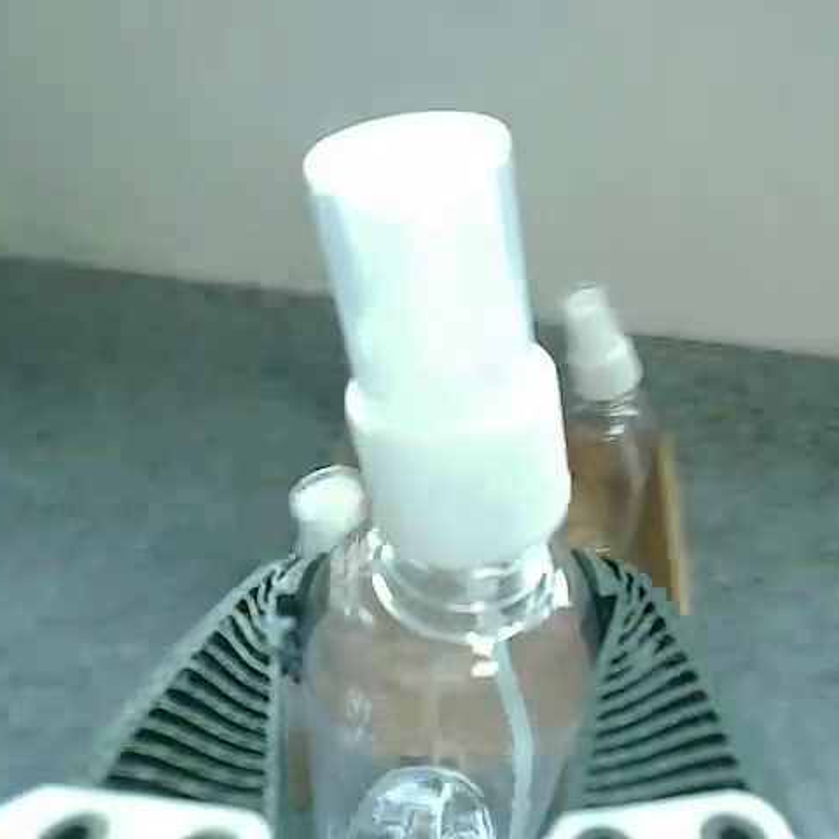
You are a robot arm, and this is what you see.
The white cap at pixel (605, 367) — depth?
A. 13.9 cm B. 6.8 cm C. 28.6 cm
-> C
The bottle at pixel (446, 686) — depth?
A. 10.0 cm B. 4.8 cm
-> A
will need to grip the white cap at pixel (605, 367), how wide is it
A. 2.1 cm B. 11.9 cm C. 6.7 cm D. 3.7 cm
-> A
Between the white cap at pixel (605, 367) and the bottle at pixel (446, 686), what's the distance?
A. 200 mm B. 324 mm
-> A
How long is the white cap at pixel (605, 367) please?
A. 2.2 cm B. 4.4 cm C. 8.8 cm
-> B
